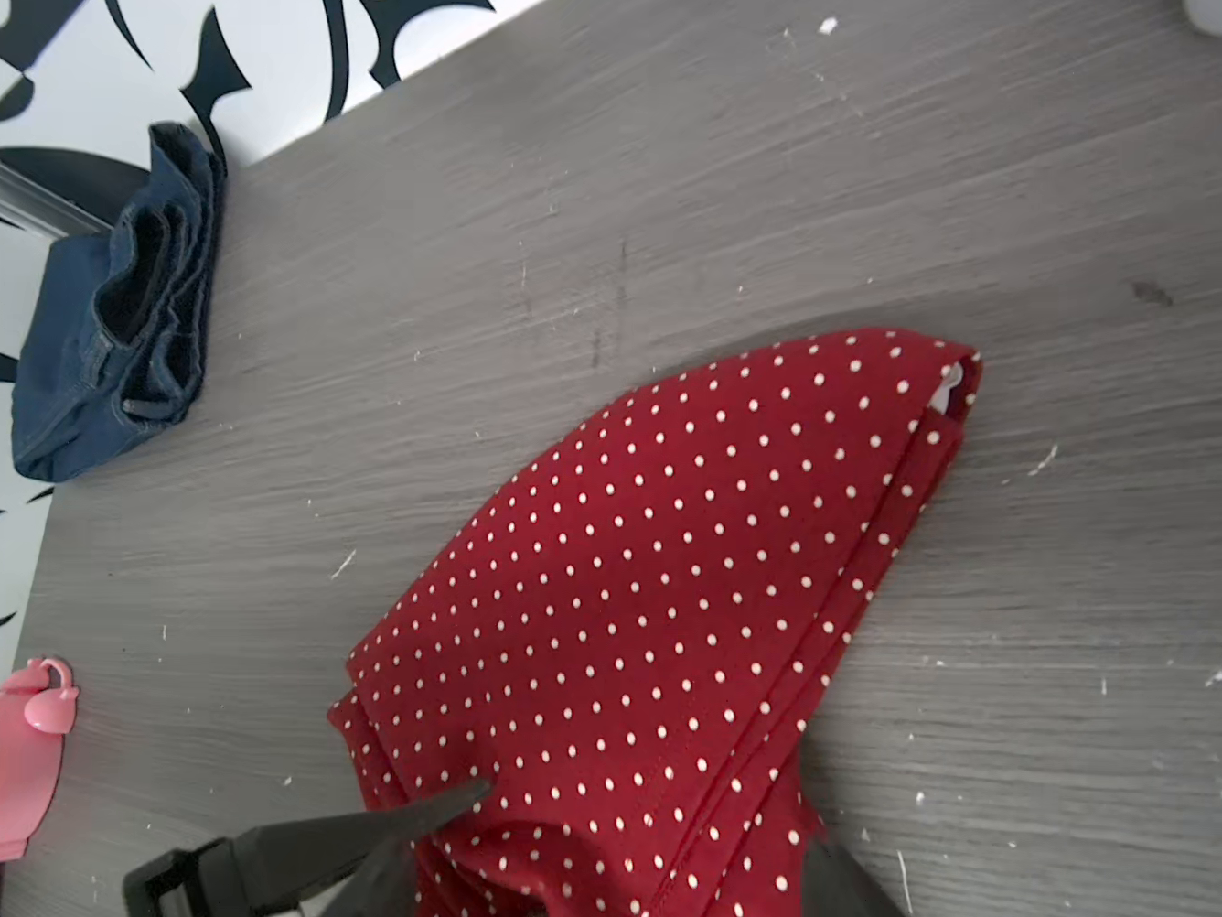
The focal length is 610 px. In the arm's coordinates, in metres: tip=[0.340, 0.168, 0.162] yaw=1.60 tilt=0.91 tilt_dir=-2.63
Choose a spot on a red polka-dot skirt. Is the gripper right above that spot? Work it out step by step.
Red polka-dot skirt: at (603, 661)
Spot straight below the gripper: (802, 796)
Gap right in the image ≈ -0.068 m
Gap up in the image ≈ 0.042 m
Image right, in the arm's axes = (cos(yaw), sin(yaw)) = (cos(1.60), sin(1.60)) = (-0.029, 1.000)
Image up, in the arm's axes = (-sin(yaw), cos(yaw)) = (-1.000, -0.029)
Move = gap right × image right + gap up × image up = -0.068 × (-0.029, 1.000) + 0.042 × (-1.000, -0.029) = (-0.040, -0.069) m
New position = tip + move = (0.340, 0.168) + (-0.040, -0.069) = (0.300, 0.099) m
Distance to move = √((-0.040)² + (-0.069)²) = 0.080 m
Lined up (within 0.02 m)? 0.080 ≥ 0.02, so no
